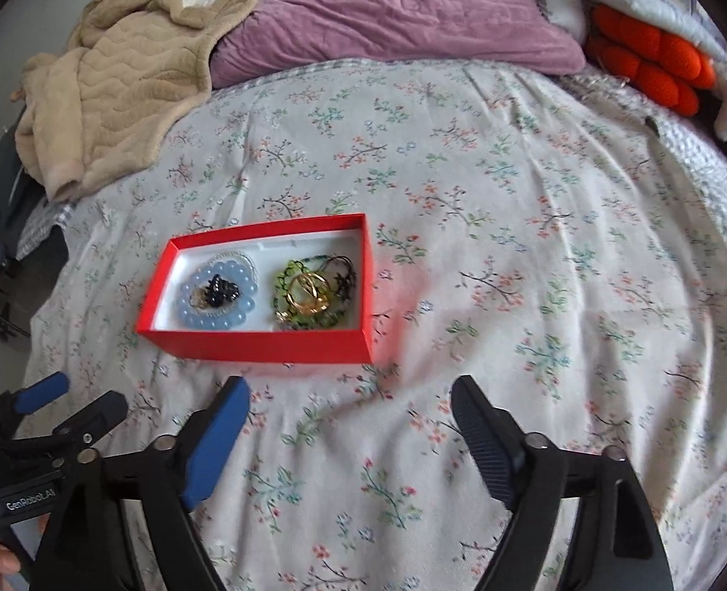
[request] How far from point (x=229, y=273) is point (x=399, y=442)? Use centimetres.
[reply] Around 18 cm
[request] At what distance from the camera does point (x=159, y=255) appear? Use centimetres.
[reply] Around 30 cm
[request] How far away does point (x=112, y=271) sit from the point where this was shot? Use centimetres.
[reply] Around 31 cm
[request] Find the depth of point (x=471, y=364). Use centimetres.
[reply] Around 19 cm
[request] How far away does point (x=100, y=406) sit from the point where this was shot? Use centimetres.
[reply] Around 11 cm
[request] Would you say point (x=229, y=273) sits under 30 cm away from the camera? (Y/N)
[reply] Y
